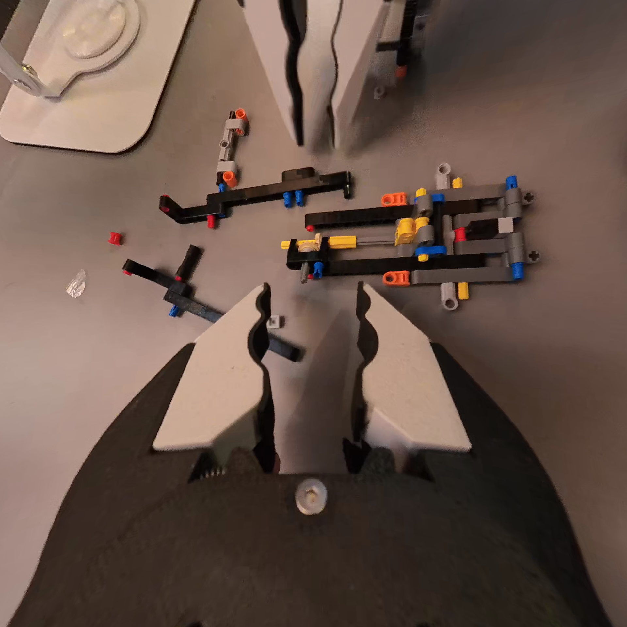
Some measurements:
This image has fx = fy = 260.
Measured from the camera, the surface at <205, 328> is 7 in away.
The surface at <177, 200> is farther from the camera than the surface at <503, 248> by 2 in.
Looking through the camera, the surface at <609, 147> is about 6 in away.
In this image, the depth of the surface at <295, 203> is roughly 7 in.
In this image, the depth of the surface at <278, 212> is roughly 7 in.
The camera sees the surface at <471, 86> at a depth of 7 in.
